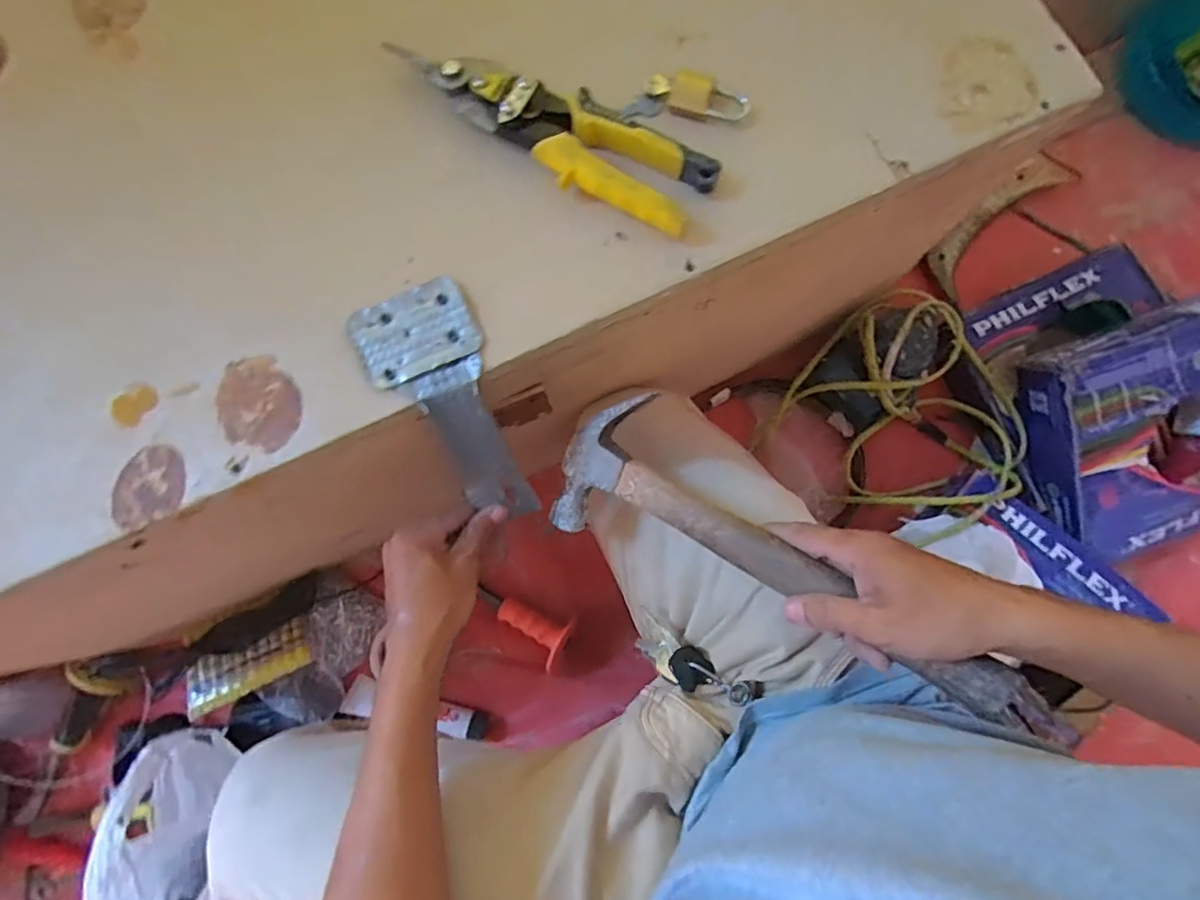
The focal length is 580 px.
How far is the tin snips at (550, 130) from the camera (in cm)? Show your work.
Edges: (383, 46), (677, 207)
Actual span ≈ 22.7 cm
Apparent span = √((677 − 383)² + (207 − 46)²) = 335 px
Distance = focal length × actual span / apparent span = 580 × 22.7 / 335 = 39.3 cm
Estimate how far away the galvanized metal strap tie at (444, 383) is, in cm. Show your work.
Edges: (418, 284), (517, 515)
Actual span ≈ 17.7 cm
Apparent span = √((517 − 418)² + (515 − 284)²) = 251 px
Distance = focal length × actual span / apparent span = 580 × 17.7 / 251 = 40.9 cm
